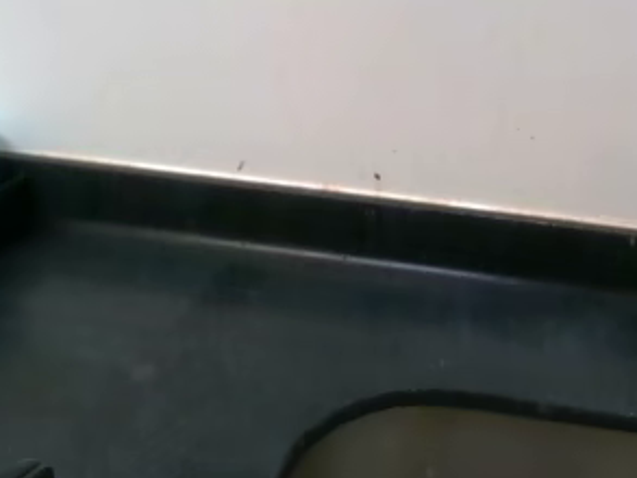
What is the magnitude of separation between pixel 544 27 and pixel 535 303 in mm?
176

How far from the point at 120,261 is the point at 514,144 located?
0.28m

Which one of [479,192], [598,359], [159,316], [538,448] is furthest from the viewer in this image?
[479,192]

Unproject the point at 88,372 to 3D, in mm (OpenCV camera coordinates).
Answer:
(-122, 72, 396)

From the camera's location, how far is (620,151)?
44.8 centimetres

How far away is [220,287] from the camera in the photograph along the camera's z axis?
0.47 m

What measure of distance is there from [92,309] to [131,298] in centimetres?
2.4

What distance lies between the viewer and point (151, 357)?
0.41m

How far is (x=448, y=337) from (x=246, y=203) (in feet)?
0.59

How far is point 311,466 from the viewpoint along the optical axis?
1.097 ft

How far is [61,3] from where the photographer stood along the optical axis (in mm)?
504

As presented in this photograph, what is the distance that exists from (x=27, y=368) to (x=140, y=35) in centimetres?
23.1

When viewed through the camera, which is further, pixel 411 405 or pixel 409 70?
pixel 409 70

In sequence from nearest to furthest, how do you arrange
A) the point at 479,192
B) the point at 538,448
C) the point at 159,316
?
the point at 538,448
the point at 159,316
the point at 479,192

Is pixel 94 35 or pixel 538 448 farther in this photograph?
pixel 94 35

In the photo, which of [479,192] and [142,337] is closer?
[142,337]

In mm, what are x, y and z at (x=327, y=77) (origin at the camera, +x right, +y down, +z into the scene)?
(7, -107, 478)

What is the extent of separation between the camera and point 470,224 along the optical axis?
1.568 feet

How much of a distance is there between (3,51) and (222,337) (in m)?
0.27

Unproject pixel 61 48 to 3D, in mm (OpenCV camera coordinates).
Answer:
(-174, -130, 518)

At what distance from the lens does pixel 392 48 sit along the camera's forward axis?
46.0cm

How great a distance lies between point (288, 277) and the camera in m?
0.49

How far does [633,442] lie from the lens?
35.2 cm
